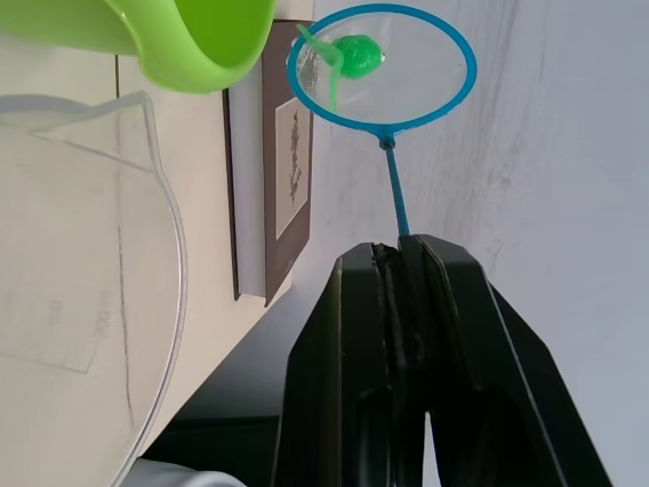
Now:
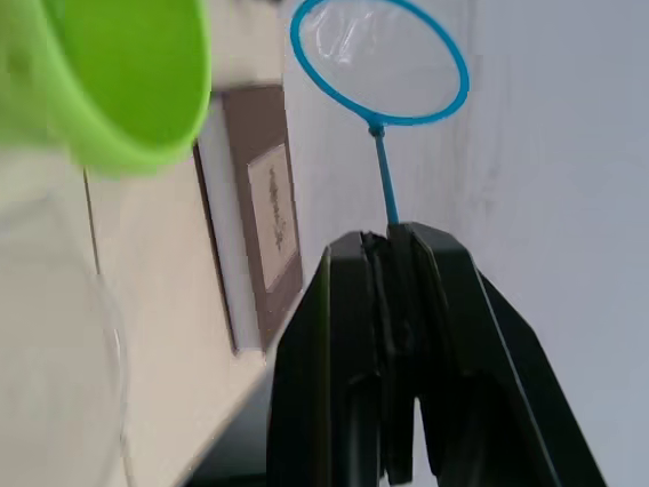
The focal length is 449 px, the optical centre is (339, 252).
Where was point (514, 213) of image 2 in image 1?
[533, 195]
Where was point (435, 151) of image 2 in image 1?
[464, 120]
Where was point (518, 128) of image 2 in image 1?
[552, 108]
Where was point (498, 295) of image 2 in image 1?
on the gripper
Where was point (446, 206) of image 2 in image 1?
[464, 179]
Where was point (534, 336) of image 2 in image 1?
on the gripper
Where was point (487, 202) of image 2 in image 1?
[507, 181]
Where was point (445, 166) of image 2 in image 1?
[470, 137]
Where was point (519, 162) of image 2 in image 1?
[547, 144]
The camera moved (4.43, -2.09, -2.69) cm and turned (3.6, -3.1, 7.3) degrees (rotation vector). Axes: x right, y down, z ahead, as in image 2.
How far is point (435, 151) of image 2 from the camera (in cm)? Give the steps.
Same point in image 1: (464, 120)
Lens distortion: small
Corrected for the turn = (464, 120) rotated by (-3.6, 3.1, -7.3) degrees = (472, 132)
Shift in x = 472 − 435 = 37 px
Pixels from centre = 472 − 339 = 133 px
Depth = (focal length × move right − pixels from centre × move ahead) ÷ shift = (449 × 4.43 − 133 × (-2.69)) ÷ 37 = (1989.07 − (-357.77)) ÷ 37 = 2346.84 ÷ 37 = 63.4 cm
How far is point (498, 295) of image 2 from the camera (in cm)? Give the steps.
Same point in image 1: it moves with the camera, so can't triangulate
Depth ≈ 7.0 cm
